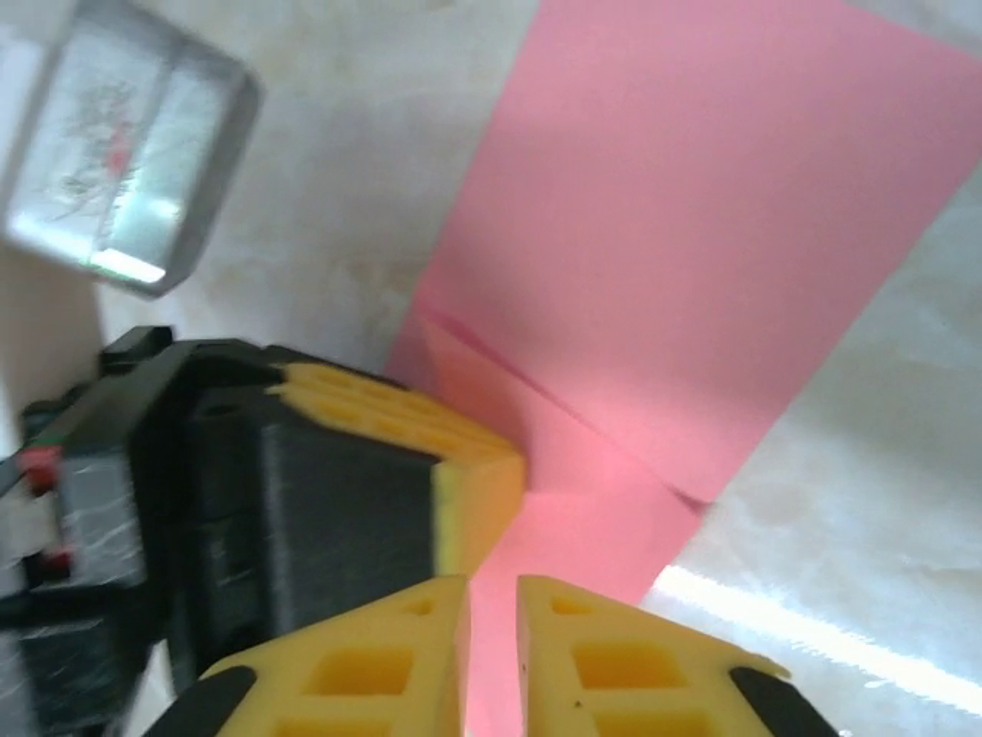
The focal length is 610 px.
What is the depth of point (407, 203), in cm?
16.6
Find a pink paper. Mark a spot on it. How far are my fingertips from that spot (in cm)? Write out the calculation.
Where the fingertips would meet: at (495, 603), depth ≈ 9.3 cm
Pink paper: at (703, 177), depth ≈ 12.5 cm
Forward = object depth - fingertip depth = 12.5 - 9.3 = 3.2 cm
Right of the fingertips ≈ 4.3 cm
Down from the fingertips ≈ -7.6 cm
Straight-line distance = sqrt(forward^2 + right^2 + down^2) = sqrt(3.2^2 + 4.3^2 + (-7.6)^2) = 9.3 cm
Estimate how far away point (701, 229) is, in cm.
12.6
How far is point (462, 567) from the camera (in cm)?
12.3
